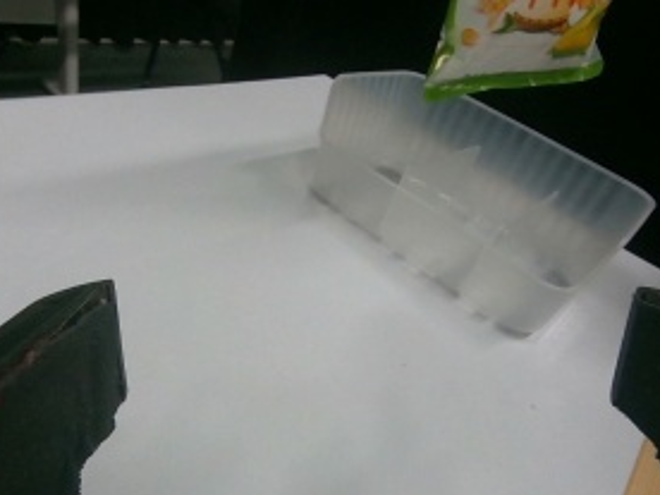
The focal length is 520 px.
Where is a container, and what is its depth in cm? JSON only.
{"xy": [498, 211], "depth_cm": 46.2}
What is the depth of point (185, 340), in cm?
27.4
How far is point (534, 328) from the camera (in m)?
0.353
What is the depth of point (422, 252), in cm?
38.0
